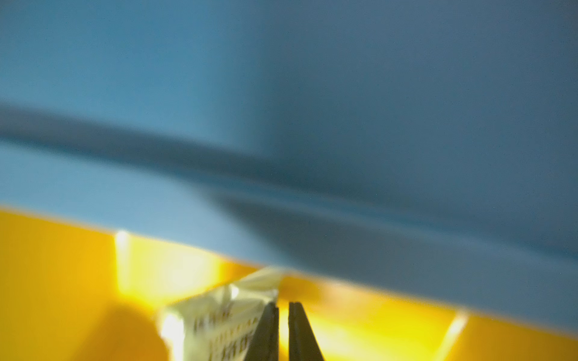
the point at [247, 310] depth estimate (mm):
81
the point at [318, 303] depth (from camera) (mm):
110
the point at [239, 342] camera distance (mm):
78
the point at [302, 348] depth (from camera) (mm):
63
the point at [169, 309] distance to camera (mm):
63
